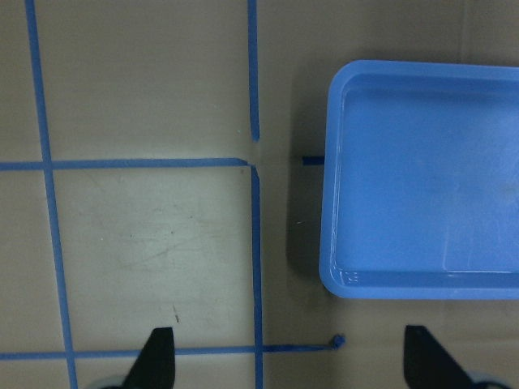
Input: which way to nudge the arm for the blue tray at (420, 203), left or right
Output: Right
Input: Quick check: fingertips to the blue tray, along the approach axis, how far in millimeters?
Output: 303mm
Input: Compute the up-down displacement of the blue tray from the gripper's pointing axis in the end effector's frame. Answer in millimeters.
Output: 15mm up
